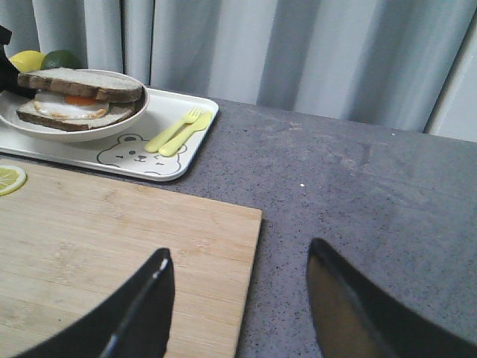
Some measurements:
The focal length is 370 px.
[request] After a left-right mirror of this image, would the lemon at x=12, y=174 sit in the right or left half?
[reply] right
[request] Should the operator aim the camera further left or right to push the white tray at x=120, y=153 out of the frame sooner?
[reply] right
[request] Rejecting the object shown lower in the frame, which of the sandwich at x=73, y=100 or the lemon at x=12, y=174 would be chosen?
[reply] the sandwich
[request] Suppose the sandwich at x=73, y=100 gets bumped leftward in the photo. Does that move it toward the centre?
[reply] no
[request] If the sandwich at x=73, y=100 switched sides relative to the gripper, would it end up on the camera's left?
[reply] no
